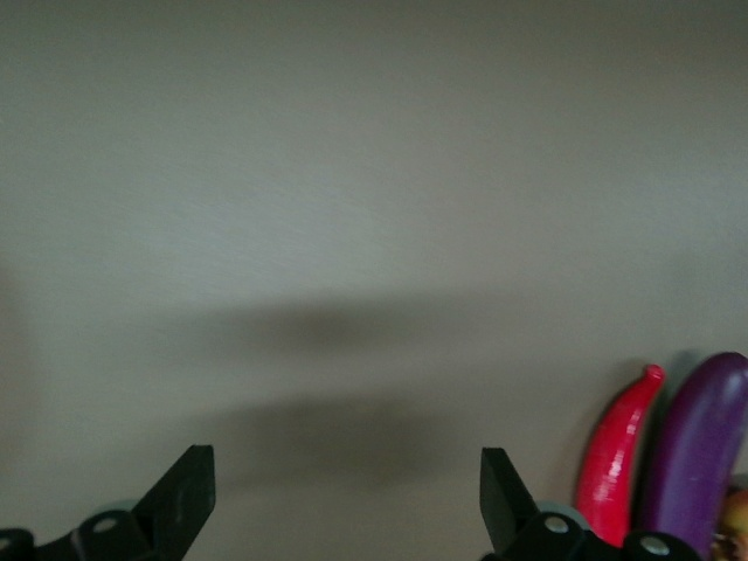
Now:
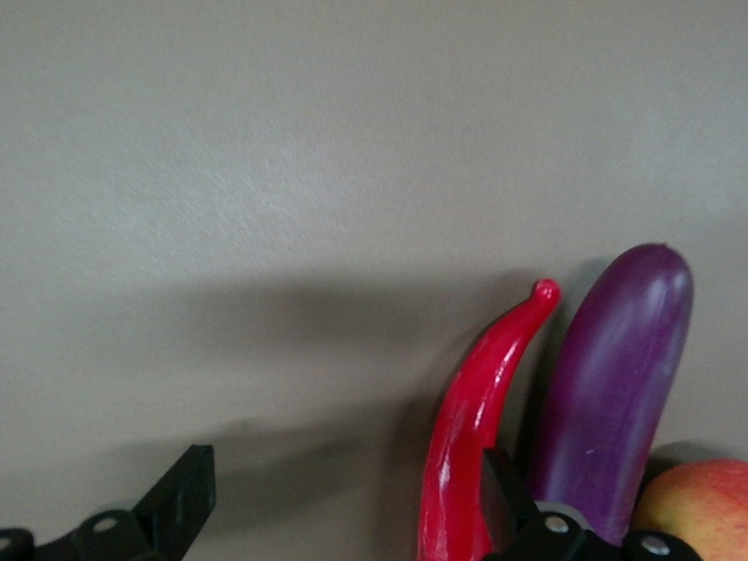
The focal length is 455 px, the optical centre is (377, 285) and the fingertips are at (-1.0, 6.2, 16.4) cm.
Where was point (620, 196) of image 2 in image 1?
[702, 309]
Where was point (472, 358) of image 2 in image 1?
[610, 416]
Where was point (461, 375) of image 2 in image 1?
[604, 428]
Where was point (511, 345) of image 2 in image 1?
[635, 408]
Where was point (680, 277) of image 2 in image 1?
out of view
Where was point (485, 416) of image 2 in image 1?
[622, 455]
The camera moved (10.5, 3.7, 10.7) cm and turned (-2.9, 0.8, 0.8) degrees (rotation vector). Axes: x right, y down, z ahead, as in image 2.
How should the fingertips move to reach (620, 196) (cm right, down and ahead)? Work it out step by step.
Same point in image 1: (702, 309)
Lens distortion: small
Without the rotation = (702, 309) rotated by (2.9, -0.8, -0.8) degrees = (692, 281)
Disparity in y = 281 - 196 = 85 px
Pixels from centre = 281 - 285 = -4 px
Depth = (focal length · move down - pixels from centre · move ahead) / disparity = (455 · 3.7 - (-4) · 10.7) / 85 = (1683.5 - (-42.8)) / 85 = 1726.3 / 85 = 20.3 cm
Right of the camera = (x - centre x) · depth / focal length = (620 - 377) · 20.3 / 455 = 10.8 cm
Down from the camera = (y - centre y) · depth / focal length = (196 - 285) · 20.3 / 455 = -4.0 cm
From the fingertips = (right, down, depth) - fingertips = (10.8, -4.0, 20.3) - (-1.0, 6.2, 16.4) = (11.8, -10.2, 3.9) cm
Between the fingers? no
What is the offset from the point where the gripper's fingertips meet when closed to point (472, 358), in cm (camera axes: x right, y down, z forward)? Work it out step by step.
Same point in image 1: (610, 416)
Lens distortion: small
Without the rotation = (610, 416) rotated by (2.9, -0.8, -0.8) degrees = (601, 387)
Disparity in x = 601 - 472 = 129 px
Pixels from centre = 601 - 377 = 224 px
Depth = (focal length · move right - pixels from centre · move ahead) / disparity = (455 · 10.5 - 224 · 10.7) / 129 = (4777.5 - 2396.8) / 129 = 2380.7 / 129 = 18.5 cm
Right of the camera = (x - centre x) · depth / focal length = (472 - 377) · 18.5 / 455 = 3.9 cm
Down from the camera = (y - centre y) · depth / focal length = (358 - 285) · 18.5 / 455 = 3.0 cm
From the fingertips = (right, down, depth) - fingertips = (3.9, 3.0, 18.5) - (-1.0, 6.2, 16.4) = (4.9, -3.2, 2.1) cm
Between the fingers? no
